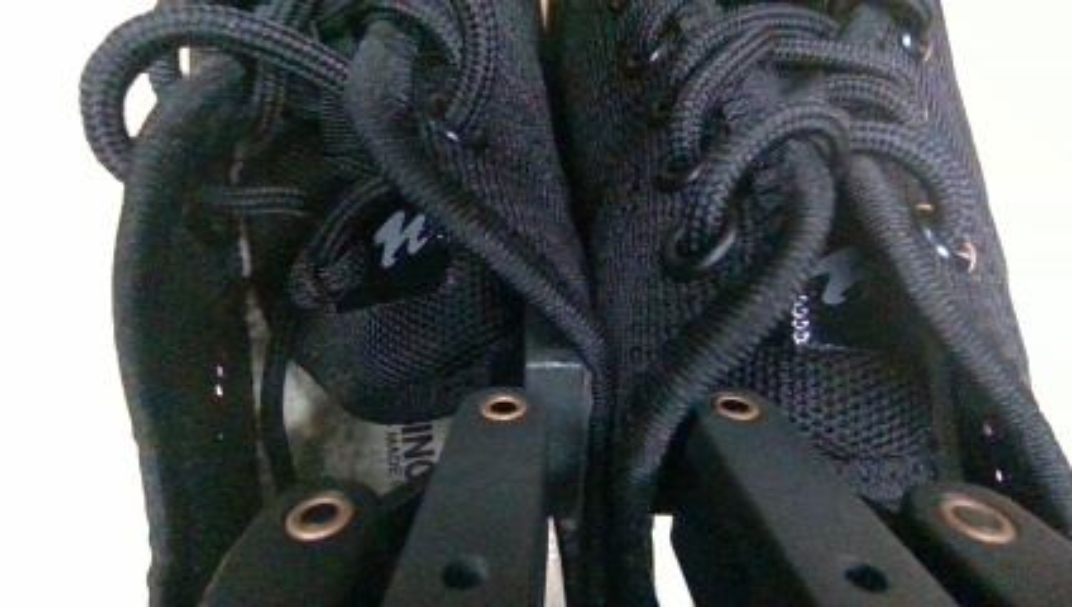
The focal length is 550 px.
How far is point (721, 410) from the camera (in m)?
0.075
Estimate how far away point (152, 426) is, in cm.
8.0
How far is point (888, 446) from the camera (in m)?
0.081
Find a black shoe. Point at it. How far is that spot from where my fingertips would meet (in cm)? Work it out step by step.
Where the fingertips would meet: at (583, 340), depth ≈ 11.4 cm
Black shoe: at (347, 226), depth ≈ 9.7 cm
Forward = object depth − fingertip depth = 9.7 − 11.4 = -1.7 cm
Right of the fingertips ≈ -4.3 cm
Down from the fingertips ≈ -2.1 cm
Straight-line distance = √(forward² + right² + down²) = √((-1.7)² + (-4.3)² + (-2.1)²) = 5.1 cm
